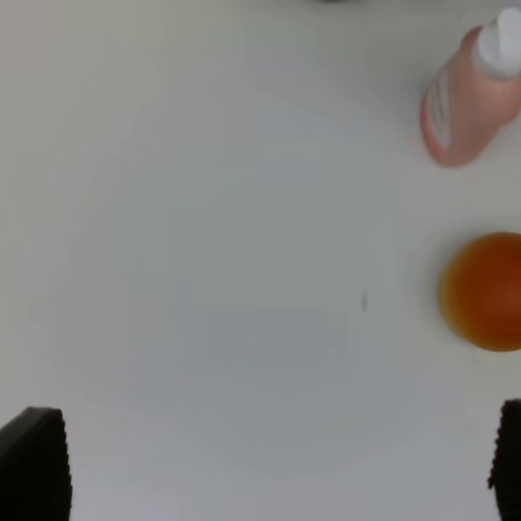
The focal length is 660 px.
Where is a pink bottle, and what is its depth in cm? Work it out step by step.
Location: (473, 96)
Edge pixels: (447, 62), (516, 116)
Span in pixels = sqrt((516 - 447)**2 + (116 - 62)**2) = 88 px
True span ~ 4.9 cm
Distance = focal length * true span / span in pixels = 660 * 4.9 / 88 = 36.8 cm
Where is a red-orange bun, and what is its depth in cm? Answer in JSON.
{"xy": [502, 292], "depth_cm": 36.2}
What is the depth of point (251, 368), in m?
0.418
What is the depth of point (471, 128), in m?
0.362
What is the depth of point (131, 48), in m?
0.454
